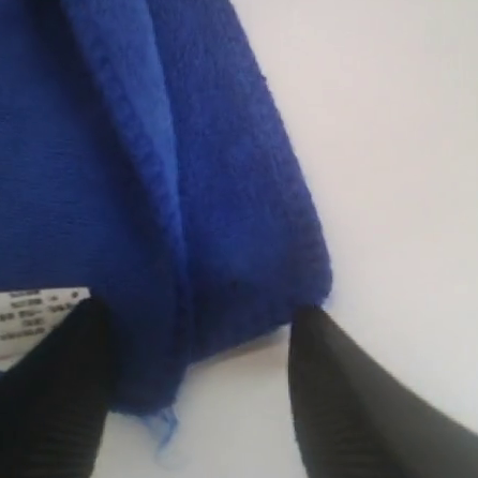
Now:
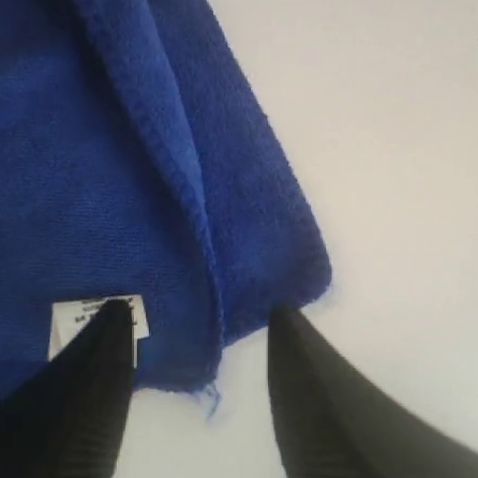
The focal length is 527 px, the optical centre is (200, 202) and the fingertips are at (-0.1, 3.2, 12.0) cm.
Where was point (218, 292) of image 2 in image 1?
[187, 293]
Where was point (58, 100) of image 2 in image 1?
out of view
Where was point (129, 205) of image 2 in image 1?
[77, 174]
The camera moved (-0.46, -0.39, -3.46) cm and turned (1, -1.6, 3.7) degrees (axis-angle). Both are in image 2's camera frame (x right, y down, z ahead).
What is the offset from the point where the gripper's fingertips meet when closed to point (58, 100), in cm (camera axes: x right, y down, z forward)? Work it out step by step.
Same point in image 1: out of view, so can't triangulate
Estimated depth ≈ 17.5 cm
Right of the camera = (x − centre x) × depth / focal length = (58 − 200) × 17.5 / 527 = -4.7 cm
Down from the camera = (y − centre y) × depth / focal length = (100 − 202) × 17.5 / 527 = -3.4 cm
Offset = (right, down, depth) − fingertips = (-4.7, -3.4, 17.5) − (-0.1, 3.2, 12.0) = (-4.6, -6.6, 5.5) cm
Between the fingers? no
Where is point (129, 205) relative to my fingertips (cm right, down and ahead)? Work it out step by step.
Same point in image 1: (77, 174)
Lens distortion: small
Without the rotation = (77, 174) rotated by (-1, 1.6, -3.7) degrees = (91, 191)
Disparity in x = 91 − 129 = -38 px
Pixels from centre = 91 − 200 = -109 px
Depth = (focal length × move right − pixels from centre × move ahead) / disparity = (527 × (-0.46) − (-109) × (-3.46)) / (-38) = (-242.42 − 377.14) / (-38) = -619.56 / (-38) = 16.3 cm
Right of the camera = (x − centre x) × depth / focal length = (129 − 200) × 16.3 / 527 = -2.2 cm
Down from the camera = (y − centre y) × depth / focal length = (205 − 202) × 16.3 / 527 = 0.1 cm
Offset = (right, down, depth) − fingertips = (-2.2, 0.1, 16.3) − (-0.1, 3.2, 12.0) = (-2.1, -3.1, 4.3) cm
Between the fingers? no
